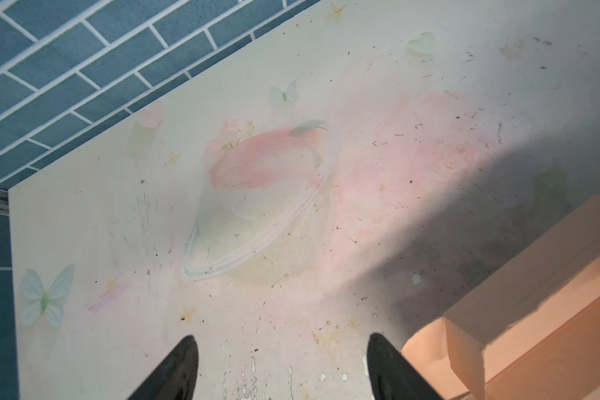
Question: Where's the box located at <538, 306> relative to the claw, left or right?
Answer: Right

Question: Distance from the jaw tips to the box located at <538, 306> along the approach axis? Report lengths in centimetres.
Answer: 4.6 cm

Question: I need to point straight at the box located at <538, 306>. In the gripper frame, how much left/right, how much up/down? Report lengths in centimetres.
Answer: 16.6 cm to the right; 3.2 cm down

